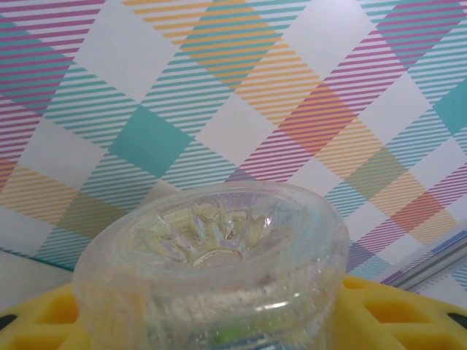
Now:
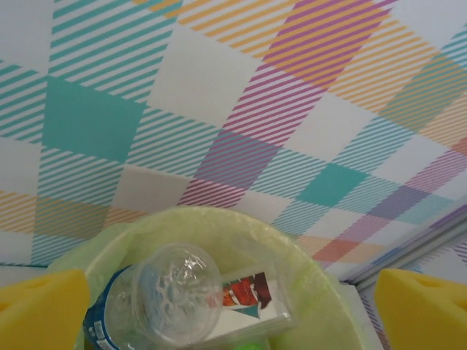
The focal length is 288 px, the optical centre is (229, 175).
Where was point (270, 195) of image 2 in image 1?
hidden
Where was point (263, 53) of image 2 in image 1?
[279, 122]
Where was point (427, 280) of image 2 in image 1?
on the gripper
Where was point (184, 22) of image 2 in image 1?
[238, 93]
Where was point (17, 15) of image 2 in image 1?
[141, 66]
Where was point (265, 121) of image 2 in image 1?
[269, 168]
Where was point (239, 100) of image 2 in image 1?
[256, 149]
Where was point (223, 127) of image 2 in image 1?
[239, 167]
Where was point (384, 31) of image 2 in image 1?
[353, 126]
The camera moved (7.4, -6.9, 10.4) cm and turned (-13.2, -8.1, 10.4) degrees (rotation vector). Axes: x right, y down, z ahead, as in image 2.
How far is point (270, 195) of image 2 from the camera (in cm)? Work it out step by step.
In image 1: hidden, so can't triangulate
Estimated depth ≈ 44.2 cm
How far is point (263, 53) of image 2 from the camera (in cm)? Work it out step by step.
In image 1: (279, 122)
Lens distortion: small
Without the rotation = (279, 122) rotated by (13.2, 8.1, -10.4) degrees = (310, 33)
Shift in x = 310 - 263 = 47 px
Pixels from centre = 310 - 229 = 81 px
Depth = (focal length × move right - pixels from centre × move ahead) / shift = (288 × 7.4 - 81 × 10.4) / 47 = (2131.2 - 842.4) / 47 = 1288.8 / 47 = 27.4 cm
